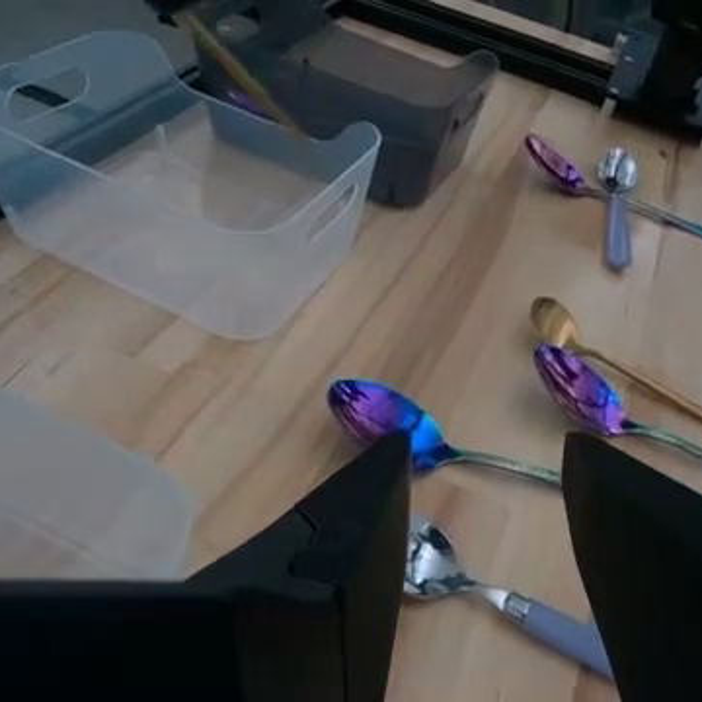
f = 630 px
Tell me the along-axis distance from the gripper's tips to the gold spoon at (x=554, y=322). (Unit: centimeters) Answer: ~27.2 centimeters
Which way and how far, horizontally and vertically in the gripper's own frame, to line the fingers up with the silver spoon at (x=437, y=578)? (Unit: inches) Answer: left: 0.4 inches and down: 4.9 inches
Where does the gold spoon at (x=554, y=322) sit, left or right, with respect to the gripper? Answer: right
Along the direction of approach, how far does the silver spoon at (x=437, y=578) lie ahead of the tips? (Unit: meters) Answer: ~0.124 meters
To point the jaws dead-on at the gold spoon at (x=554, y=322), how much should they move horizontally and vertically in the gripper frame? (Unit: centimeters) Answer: right: 5.9 centimeters and down: 5.6 centimeters
